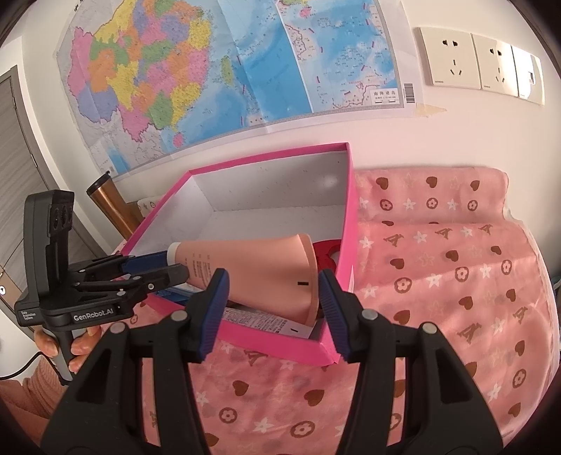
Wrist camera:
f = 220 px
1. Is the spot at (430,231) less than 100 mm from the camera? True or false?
false
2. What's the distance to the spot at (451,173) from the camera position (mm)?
Around 226 mm.
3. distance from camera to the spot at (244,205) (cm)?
40.2 cm, roughly.
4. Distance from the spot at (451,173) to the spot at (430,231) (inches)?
Straight line: 3.7 in.
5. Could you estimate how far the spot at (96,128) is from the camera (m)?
0.450 m, roughly.
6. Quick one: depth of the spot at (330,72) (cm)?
Around 22.7 cm.
